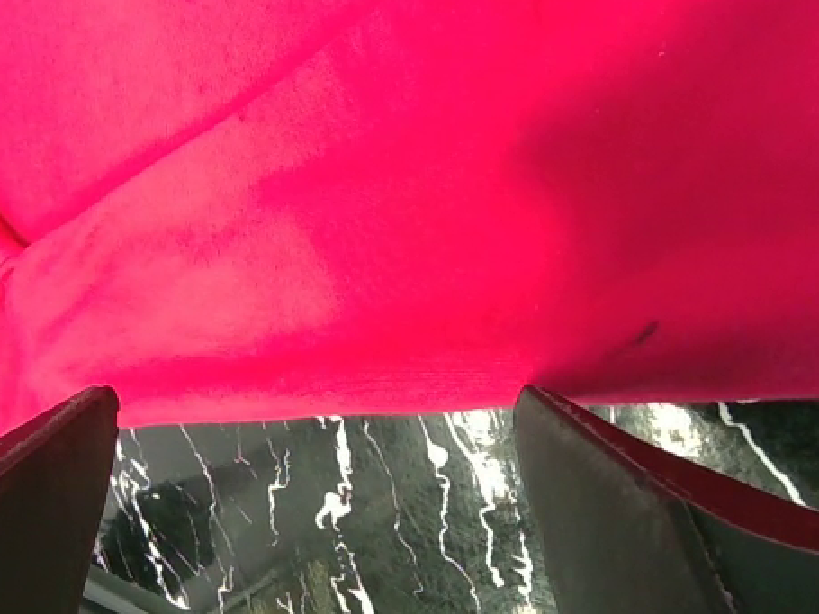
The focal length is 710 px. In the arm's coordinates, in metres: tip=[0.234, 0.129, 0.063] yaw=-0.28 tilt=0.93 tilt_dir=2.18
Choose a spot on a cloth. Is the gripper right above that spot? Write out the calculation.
Cloth: at (252, 143)
Where the gripper would land: (441, 348)
Offset right in the image ≈ -0.071 m
Offset up in the image ≈ 0.045 m
Image right, in the arm's axes = (cos(yaw), sin(yaw)) = (cos(-0.28), sin(-0.28)) = (0.961, -0.276)
Image up, in the arm's axes = (-sin(yaw), cos(yaw)) = (0.276, 0.961)
Move = offset right × image right + offset up × image up = -0.071 × (0.961, -0.276) + 0.045 × (0.276, 0.961) = (-0.056, 0.063) m
Target = tip + move = (0.234, 0.129) + (-0.056, 0.063) = (0.178, 0.192) m
Distance to move = √((-0.056)² + 0.063²) = 0.084 m
Lined up (within 0.02 m)? 0.084 ≥ 0.02, so no
